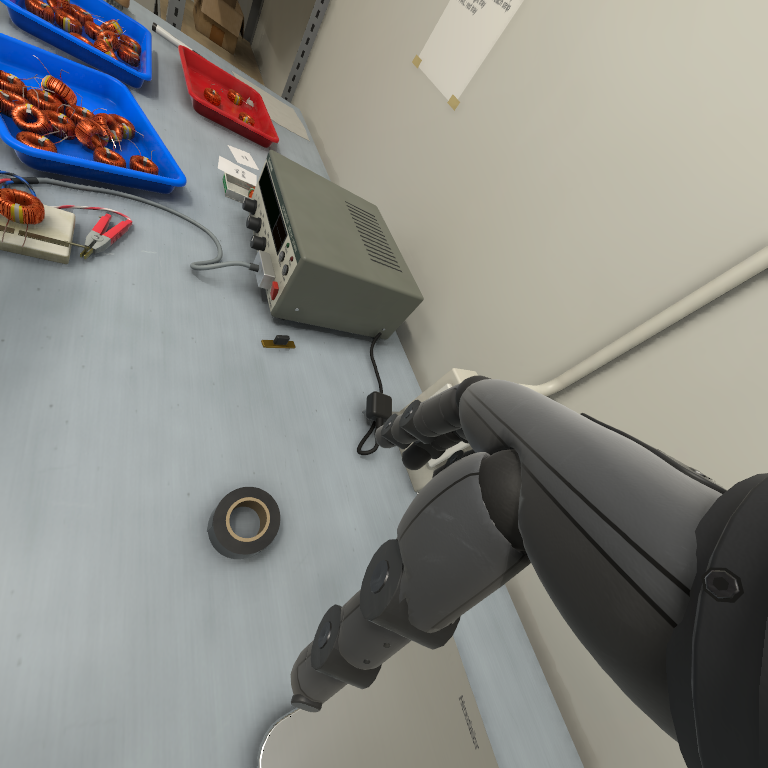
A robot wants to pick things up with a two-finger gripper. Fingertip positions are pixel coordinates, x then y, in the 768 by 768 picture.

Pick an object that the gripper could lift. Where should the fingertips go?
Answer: [[214, 491], [271, 556]]

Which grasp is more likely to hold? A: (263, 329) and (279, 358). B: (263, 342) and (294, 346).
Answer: B

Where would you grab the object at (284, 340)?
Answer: [[259, 339], [298, 349]]

